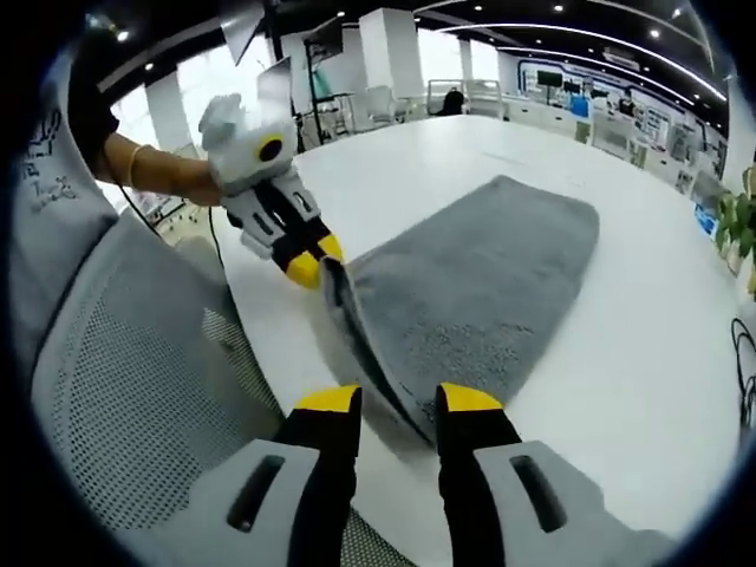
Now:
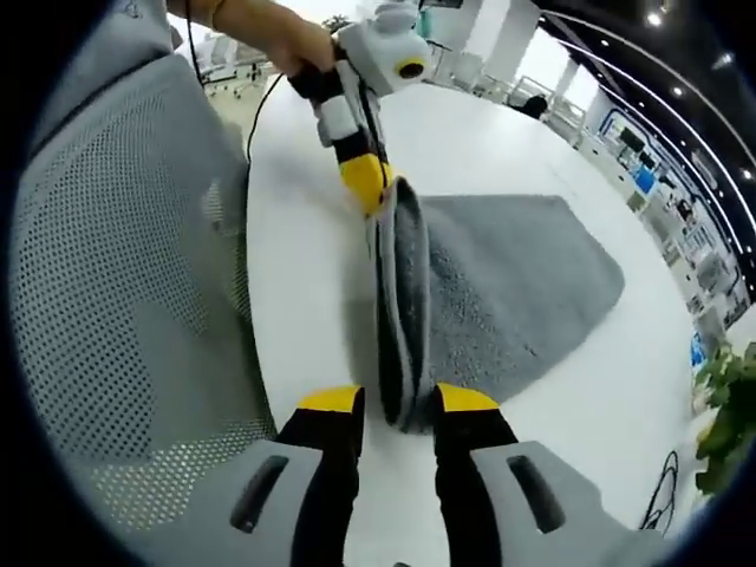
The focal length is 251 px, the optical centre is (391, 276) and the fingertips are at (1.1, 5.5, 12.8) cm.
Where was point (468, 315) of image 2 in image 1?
[451, 332]
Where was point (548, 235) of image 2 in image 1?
[504, 216]
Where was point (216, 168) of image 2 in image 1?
[201, 299]
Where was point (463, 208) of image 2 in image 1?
[414, 239]
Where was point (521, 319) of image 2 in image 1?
[504, 307]
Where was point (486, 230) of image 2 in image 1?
[441, 247]
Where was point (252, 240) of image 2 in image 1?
[256, 345]
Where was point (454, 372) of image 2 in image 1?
[460, 380]
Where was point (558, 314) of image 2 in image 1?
[540, 282]
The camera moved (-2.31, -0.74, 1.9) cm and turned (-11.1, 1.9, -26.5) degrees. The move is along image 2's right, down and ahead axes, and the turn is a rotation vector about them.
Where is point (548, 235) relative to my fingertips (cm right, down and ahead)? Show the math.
Same point in image 1: (504, 216)
Lens distortion: too large to triangulate
Depth: about 25.9 cm
Right of the camera: about 19.1 cm
Down from the camera: about -4.9 cm
From the fingertips = (right, down, depth) - fingertips = (19.1, -4.9, 25.9) - (1.1, 5.5, 12.8) = (18.0, -10.4, 13.1) cm
If I closed now, would that point be between the fingertips? no
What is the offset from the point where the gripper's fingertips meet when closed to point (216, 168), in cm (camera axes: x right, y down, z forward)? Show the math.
Same point in image 1: (201, 299)
Lens distortion: too large to triangulate
Depth: about 16.8 cm
Right of the camera: about -15.6 cm
Down from the camera: about -9.6 cm
From the fingertips = (right, down, depth) - fingertips = (-15.6, -9.6, 16.8) - (1.1, 5.5, 12.8) = (-16.7, -15.1, 4.0) cm
If I closed now, would that point be between the fingertips? no
